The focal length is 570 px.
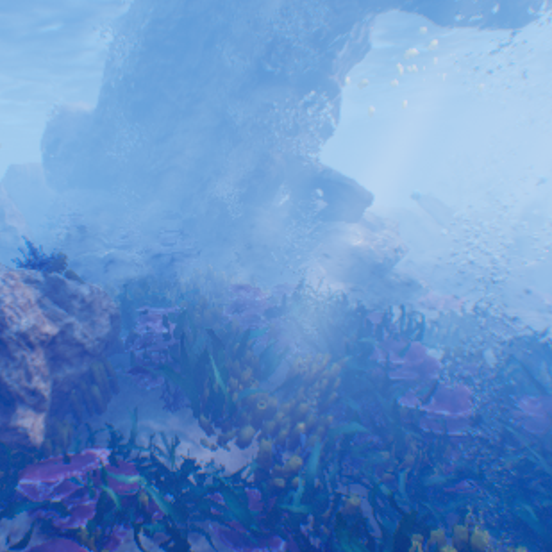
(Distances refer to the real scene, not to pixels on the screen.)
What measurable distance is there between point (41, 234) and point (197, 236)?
21.2 feet

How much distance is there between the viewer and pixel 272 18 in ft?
54.9

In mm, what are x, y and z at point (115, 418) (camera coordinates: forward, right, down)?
(8000, -2334, 2030)

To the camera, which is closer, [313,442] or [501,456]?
[313,442]

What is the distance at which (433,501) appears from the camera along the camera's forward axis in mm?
7431

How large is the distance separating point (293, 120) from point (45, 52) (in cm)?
1855

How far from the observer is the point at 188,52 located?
773 inches

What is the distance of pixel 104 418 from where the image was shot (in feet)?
26.2

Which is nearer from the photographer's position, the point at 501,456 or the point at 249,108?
the point at 501,456

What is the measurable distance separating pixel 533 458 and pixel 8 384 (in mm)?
6644

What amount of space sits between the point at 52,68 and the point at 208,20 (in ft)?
62.3

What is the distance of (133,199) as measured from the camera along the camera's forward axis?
71.7ft

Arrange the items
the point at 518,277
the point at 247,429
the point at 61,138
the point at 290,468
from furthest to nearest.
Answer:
the point at 518,277
the point at 61,138
the point at 247,429
the point at 290,468

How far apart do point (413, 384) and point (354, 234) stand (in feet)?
31.7

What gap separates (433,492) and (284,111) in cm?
1364

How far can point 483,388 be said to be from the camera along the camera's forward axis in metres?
10.9

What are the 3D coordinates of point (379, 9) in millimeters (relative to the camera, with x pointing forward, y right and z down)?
(18242, 3121, -8389)

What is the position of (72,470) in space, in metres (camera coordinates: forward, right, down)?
(5.88, -2.18, 2.05)

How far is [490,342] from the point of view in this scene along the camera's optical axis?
14826mm

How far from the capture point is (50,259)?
774 centimetres

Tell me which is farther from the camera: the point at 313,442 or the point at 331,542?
the point at 313,442

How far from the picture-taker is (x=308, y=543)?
6.28m

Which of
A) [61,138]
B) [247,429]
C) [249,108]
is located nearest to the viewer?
[247,429]
